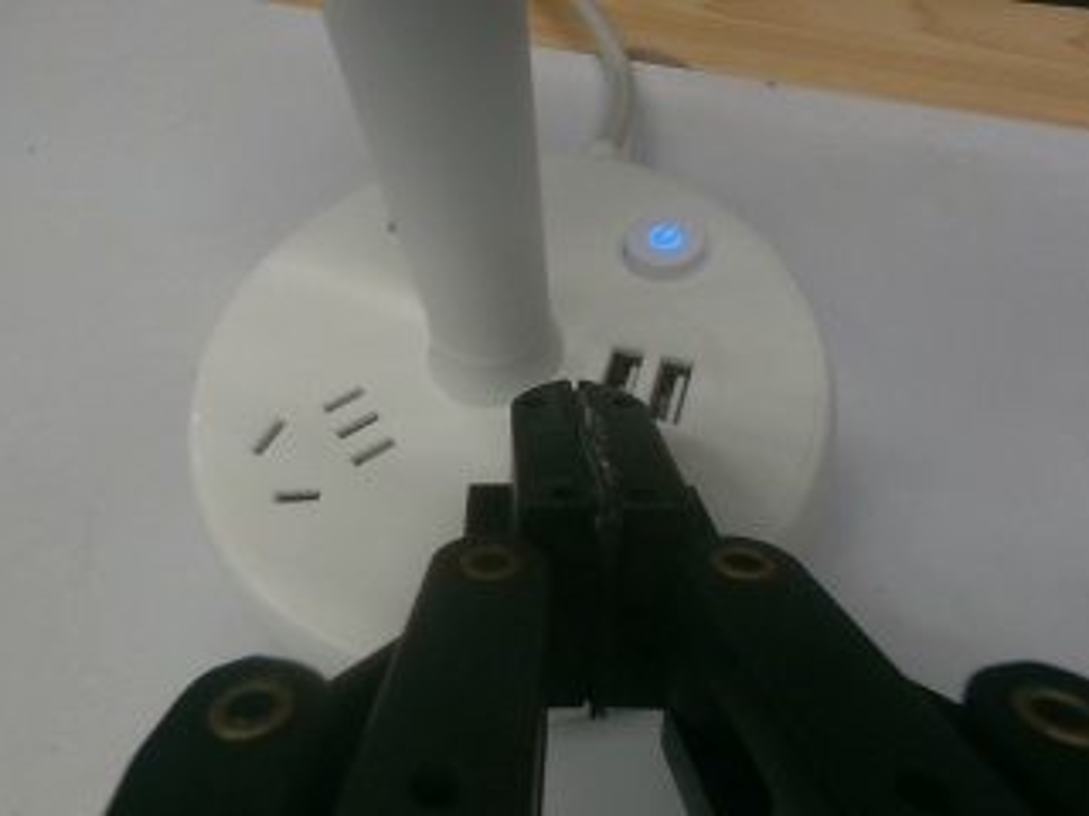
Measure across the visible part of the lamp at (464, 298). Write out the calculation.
Actual span: about 10.8 cm
Endpoints: (198, 372), (739, 222)
Span in pixels = sqrt((739 - 198)^2 + (372 - 222)^2) = 561 px
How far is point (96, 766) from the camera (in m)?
0.130
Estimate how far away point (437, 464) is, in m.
0.122
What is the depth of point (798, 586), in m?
0.068
